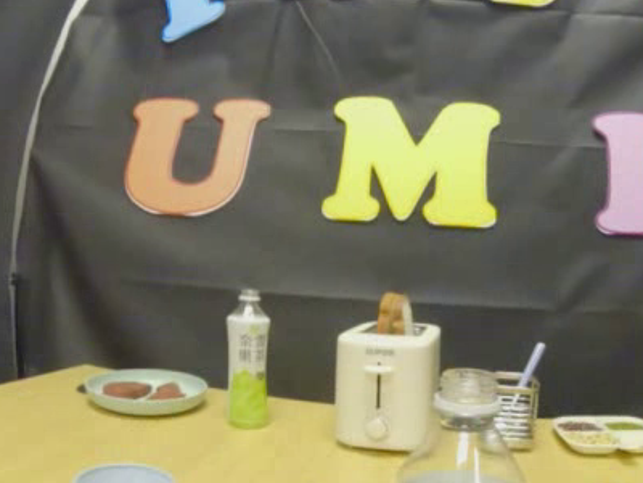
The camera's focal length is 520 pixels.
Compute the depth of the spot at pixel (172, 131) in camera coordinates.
approximately 112.7 cm
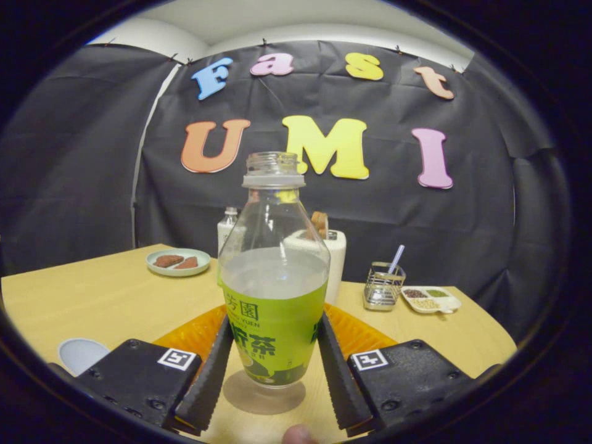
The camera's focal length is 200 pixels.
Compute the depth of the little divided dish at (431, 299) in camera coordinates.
approximately 37.5 cm
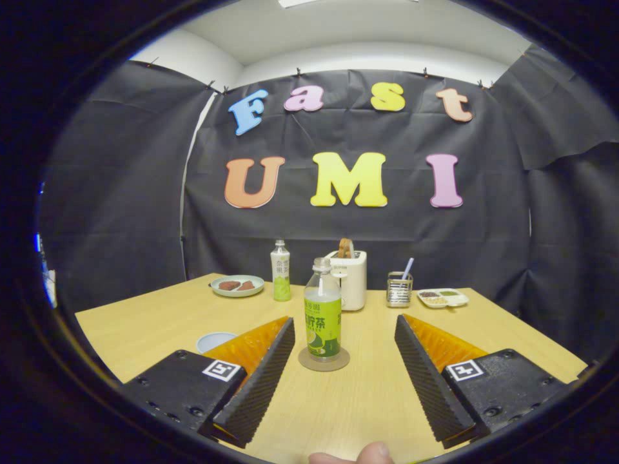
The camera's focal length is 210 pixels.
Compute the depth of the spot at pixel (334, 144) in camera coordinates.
approximately 91.6 cm
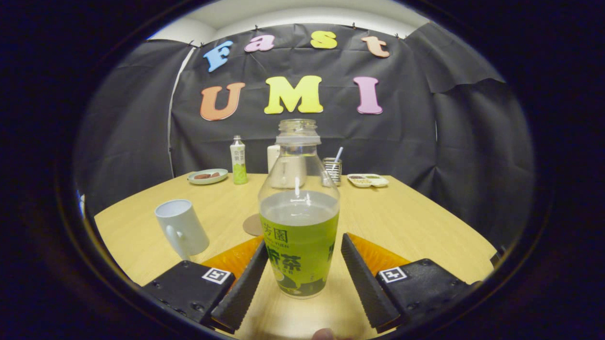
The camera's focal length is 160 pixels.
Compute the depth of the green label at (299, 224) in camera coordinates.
approximately 8.4 cm
